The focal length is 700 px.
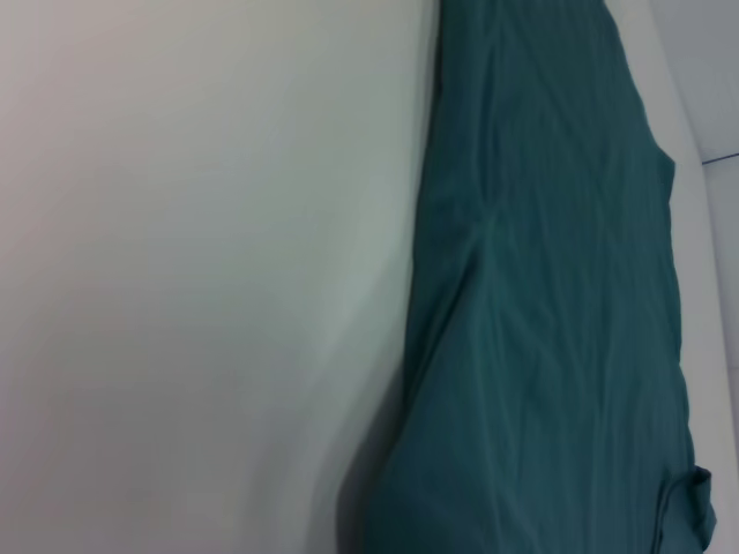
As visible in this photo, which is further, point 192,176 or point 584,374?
point 584,374

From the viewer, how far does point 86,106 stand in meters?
0.147

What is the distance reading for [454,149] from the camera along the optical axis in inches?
11.47

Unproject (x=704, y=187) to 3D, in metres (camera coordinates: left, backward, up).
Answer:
(-0.551, -1.141, 0.152)

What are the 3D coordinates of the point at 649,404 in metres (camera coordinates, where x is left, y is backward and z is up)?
(-0.213, -0.526, -0.091)

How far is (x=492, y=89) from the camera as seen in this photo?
332 millimetres

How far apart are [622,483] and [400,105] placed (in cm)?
28.4

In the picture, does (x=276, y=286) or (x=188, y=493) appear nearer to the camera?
(x=188, y=493)

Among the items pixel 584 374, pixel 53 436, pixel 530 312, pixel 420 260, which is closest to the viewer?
pixel 53 436

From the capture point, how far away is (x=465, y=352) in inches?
9.40

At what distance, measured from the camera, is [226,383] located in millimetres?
165

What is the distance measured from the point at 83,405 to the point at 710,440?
2.477 ft

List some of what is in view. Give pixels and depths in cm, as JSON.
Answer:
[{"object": "shirt", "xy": [544, 300], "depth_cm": 36.5}]

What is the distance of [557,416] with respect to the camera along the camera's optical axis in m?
0.347

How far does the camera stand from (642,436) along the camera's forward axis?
19.18 inches

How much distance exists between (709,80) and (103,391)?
3.648ft

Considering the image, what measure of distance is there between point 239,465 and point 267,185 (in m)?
0.075

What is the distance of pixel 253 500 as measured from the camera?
166mm
